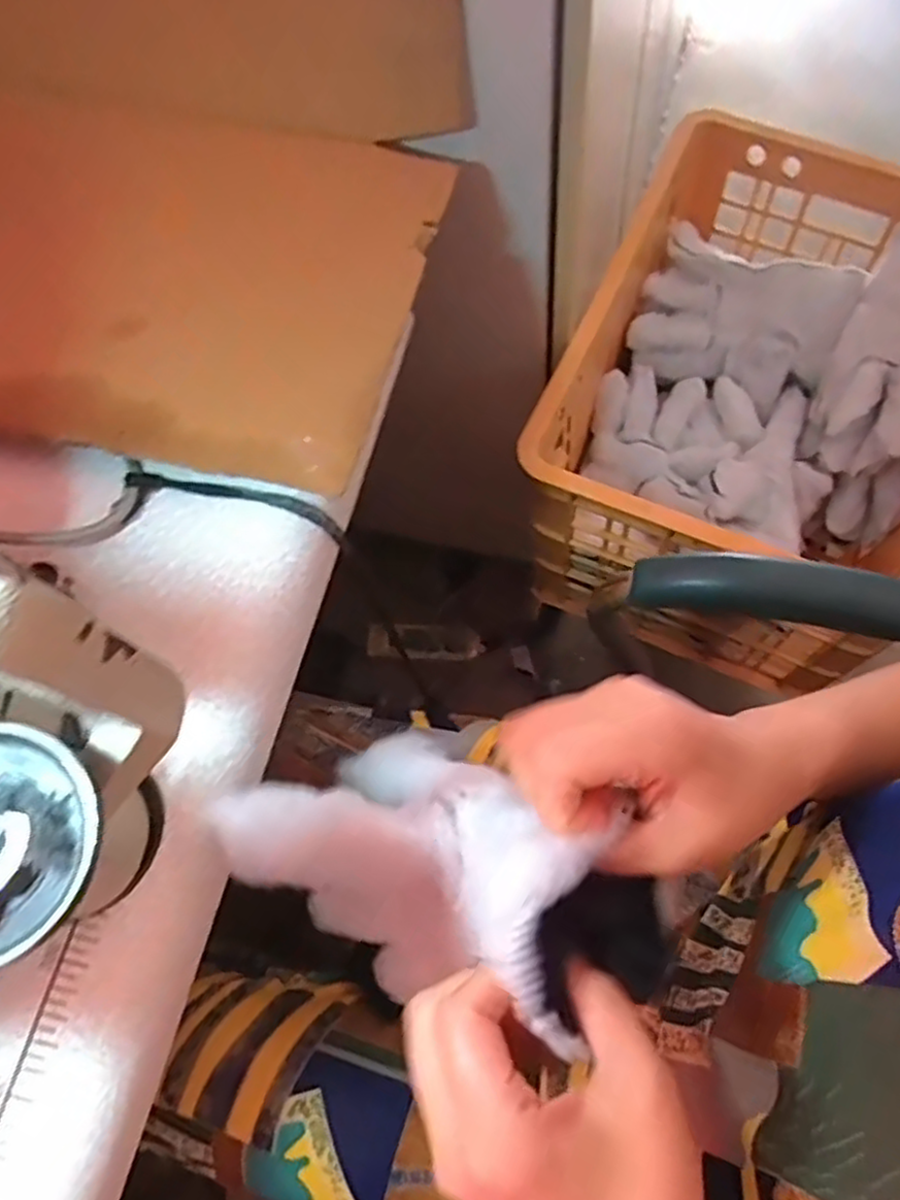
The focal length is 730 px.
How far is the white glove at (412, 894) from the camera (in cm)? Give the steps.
Edges: (252, 787), (649, 1001)
Actual span ≈ 18.5 cm
Span in the image = sqrt((649 - 252)^2 + (1001 - 787)^2) = 451 px
Depth = focal length * actual span / span in the image = 730 * 18.5 / 451 = 29.9 cm
